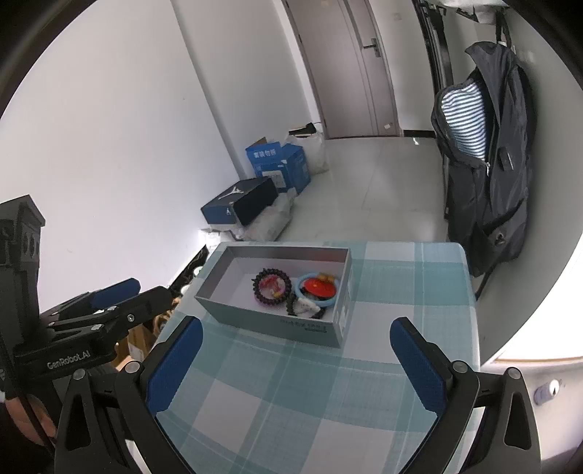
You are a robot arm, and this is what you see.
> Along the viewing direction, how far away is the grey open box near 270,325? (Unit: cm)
Roughly 23.7 centimetres.
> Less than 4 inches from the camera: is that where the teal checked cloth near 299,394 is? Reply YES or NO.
NO
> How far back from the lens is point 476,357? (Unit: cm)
Roughly 16.1 centimetres from the viewpoint.
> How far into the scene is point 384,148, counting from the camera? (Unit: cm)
Close to 173.2 centimetres.
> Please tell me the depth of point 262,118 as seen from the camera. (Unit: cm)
About 145.9 centimetres.
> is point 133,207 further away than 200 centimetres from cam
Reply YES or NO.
NO
